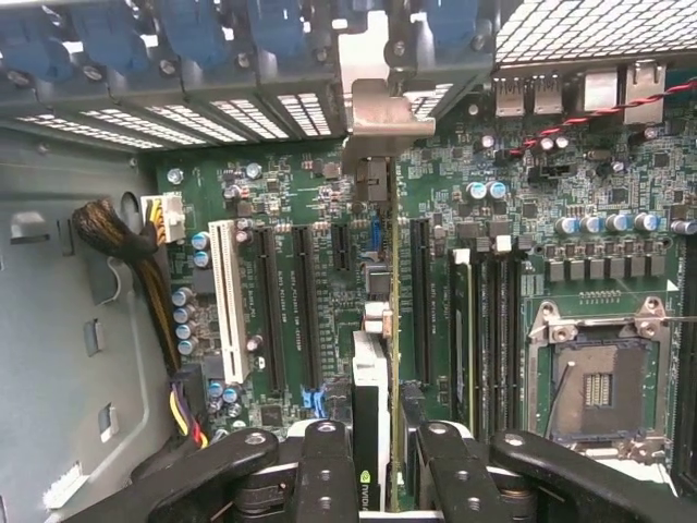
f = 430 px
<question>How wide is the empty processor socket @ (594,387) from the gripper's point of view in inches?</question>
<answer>Around 1.9 inches across.</answer>
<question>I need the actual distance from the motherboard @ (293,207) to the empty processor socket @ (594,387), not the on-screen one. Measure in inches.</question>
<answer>Just about 7.6 inches.</answer>
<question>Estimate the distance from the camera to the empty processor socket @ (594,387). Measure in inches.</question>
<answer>Maybe 9.2 inches.</answer>
